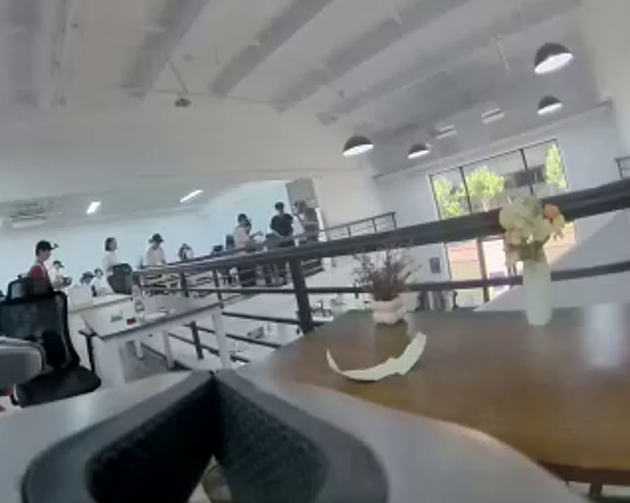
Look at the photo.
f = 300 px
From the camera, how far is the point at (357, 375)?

roughly 0.71 meters

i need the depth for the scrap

roughly 0.72 meters

